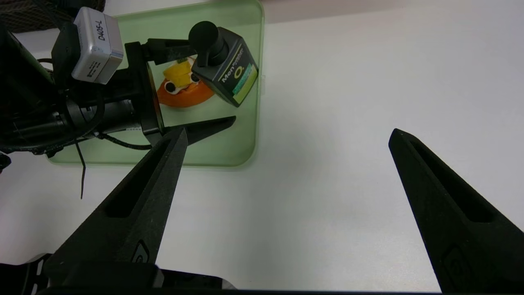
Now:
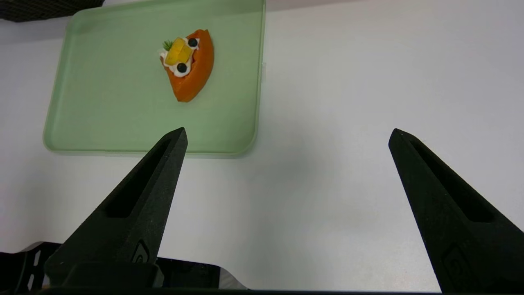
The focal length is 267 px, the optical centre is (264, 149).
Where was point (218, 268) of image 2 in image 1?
[220, 280]
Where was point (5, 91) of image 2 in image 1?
hidden
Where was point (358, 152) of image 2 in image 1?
[357, 165]
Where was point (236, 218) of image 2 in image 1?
[238, 230]
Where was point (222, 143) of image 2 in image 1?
[223, 155]
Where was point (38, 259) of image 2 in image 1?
[41, 269]
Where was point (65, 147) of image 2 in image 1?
[66, 159]
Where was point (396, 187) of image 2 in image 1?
[394, 200]
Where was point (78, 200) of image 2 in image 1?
[81, 213]
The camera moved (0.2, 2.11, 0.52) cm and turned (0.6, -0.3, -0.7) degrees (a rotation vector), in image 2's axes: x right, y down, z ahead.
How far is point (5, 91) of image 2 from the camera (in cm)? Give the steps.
In image 1: hidden, so can't triangulate
Depth by eye ≈ 51.1 cm
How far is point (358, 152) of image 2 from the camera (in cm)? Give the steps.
In image 1: (357, 165)
Lens distortion: small
Without the rotation = (357, 165) rotated by (-0.6, 0.3, 0.7) degrees = (358, 169)
Disparity in y = 169 − 152 = 17 px
Pixels from centre = 169 − 149 = 20 px
Depth = (focal length × move down − pixels from centre × move ahead) ÷ disparity = (267 × 2.11 − 20 × 0.52) ÷ 17 = (563.37 − 10.4) ÷ 17 = 552.97 ÷ 17 = 32.5 cm
